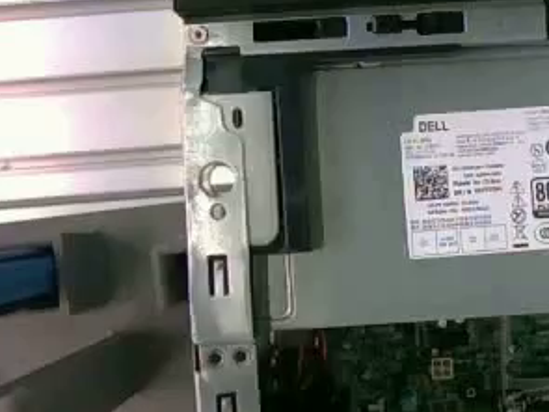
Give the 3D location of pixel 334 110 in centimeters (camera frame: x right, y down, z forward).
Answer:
(1.8, -2.8, 21.9)

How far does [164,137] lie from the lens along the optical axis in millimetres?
391

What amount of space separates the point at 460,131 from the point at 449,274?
0.043 meters

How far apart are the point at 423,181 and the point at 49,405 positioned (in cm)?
15.2

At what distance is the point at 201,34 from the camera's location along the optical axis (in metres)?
0.215

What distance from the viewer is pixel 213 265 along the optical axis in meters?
0.211

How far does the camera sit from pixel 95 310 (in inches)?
15.25

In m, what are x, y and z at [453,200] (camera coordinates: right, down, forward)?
(0.053, -0.002, 0.214)

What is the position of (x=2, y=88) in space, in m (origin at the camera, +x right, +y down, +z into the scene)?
(-0.138, -0.061, 0.404)

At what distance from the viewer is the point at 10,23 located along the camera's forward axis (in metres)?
0.403

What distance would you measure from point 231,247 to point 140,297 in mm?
186

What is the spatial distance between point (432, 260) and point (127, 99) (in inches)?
8.93

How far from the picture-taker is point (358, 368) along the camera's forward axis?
357 millimetres

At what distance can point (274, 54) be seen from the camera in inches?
8.34

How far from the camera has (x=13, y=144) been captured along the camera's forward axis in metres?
0.403

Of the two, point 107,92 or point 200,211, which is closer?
point 200,211

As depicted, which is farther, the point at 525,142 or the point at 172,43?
the point at 172,43

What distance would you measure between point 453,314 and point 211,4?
0.113m

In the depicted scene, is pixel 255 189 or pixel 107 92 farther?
pixel 107 92

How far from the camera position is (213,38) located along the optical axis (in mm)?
214

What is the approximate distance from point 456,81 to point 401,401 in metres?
0.191
